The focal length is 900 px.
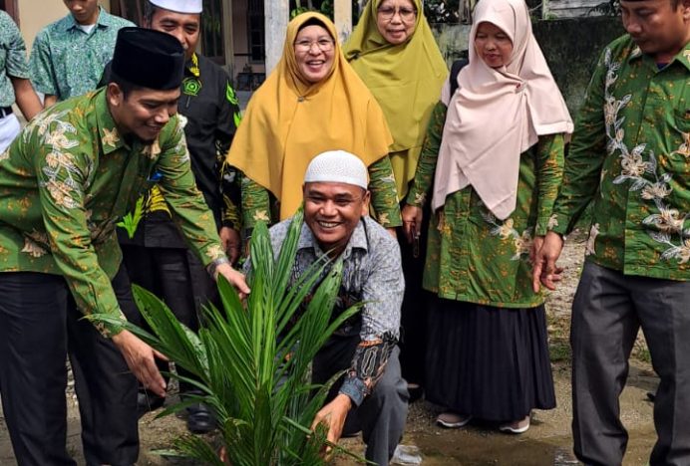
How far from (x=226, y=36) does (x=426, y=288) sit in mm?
9687

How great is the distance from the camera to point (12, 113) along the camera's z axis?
4.58m

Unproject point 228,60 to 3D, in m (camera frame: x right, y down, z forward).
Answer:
(-1.69, -2.52, 13.15)

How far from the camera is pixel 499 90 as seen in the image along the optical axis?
3777mm

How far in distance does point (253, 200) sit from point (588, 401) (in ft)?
5.19

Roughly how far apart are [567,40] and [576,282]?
12.2 ft

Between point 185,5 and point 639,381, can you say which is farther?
point 639,381

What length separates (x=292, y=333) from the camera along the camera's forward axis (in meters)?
2.77

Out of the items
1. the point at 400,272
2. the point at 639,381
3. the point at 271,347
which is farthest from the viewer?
the point at 639,381

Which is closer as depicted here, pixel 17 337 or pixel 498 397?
pixel 17 337

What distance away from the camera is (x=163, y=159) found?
3152 millimetres

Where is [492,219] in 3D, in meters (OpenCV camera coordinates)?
(0.62, -0.06, 3.81)

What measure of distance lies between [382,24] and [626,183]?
5.05 feet

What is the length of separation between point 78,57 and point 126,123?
161cm

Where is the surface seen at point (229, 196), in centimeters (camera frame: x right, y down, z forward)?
(-52, -16, 404)

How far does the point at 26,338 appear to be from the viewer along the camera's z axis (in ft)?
9.83

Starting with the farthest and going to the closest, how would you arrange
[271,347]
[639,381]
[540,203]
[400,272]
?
[639,381] → [540,203] → [400,272] → [271,347]

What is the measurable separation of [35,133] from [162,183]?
0.54 m

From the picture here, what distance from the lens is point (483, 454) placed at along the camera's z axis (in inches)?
149

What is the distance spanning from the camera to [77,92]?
4227 mm

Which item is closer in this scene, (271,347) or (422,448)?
(271,347)

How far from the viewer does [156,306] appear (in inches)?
101

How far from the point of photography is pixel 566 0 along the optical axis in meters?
10.0
